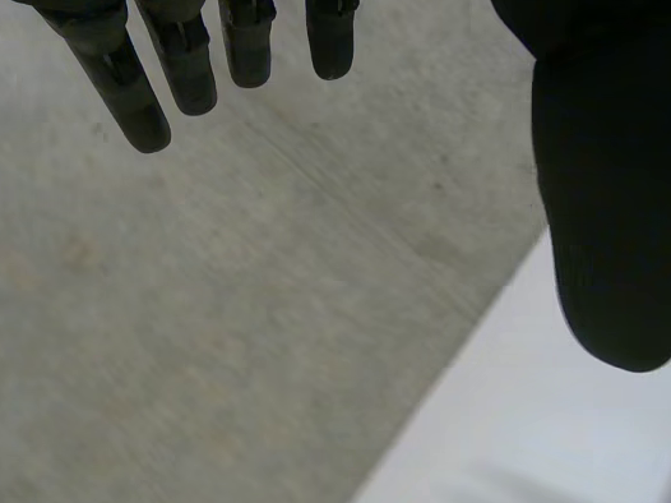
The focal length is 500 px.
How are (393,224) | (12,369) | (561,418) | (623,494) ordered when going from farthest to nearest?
(393,224)
(12,369)
(561,418)
(623,494)

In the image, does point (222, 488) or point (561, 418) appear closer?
point (561, 418)

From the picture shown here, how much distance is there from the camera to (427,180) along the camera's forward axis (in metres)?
0.650

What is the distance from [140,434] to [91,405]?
2.33 inches

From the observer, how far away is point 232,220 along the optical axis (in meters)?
0.585

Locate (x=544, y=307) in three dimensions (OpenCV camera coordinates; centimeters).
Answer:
(22.3, 5.9, 52.5)

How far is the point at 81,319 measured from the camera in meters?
0.530

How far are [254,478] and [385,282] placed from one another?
268 mm

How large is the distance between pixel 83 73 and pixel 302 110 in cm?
25.1

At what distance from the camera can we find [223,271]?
57.2 cm

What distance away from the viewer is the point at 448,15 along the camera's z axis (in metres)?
0.703

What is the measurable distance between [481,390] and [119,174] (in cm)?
45.8

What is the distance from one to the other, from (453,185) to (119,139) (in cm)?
40.9

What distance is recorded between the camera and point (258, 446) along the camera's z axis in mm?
545

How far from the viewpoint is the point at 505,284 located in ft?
2.122

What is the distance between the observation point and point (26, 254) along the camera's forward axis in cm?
53.0

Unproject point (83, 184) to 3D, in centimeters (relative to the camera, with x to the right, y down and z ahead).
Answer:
(-27.5, -7.3, 55.6)

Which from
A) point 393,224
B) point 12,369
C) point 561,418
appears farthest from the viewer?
point 393,224

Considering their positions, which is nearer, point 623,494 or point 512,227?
point 623,494

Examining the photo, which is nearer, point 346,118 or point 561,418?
point 561,418

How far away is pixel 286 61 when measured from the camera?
636mm

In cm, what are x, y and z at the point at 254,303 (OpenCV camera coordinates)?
(-9.2, 5.9, 57.3)

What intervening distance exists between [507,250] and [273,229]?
12.11 inches
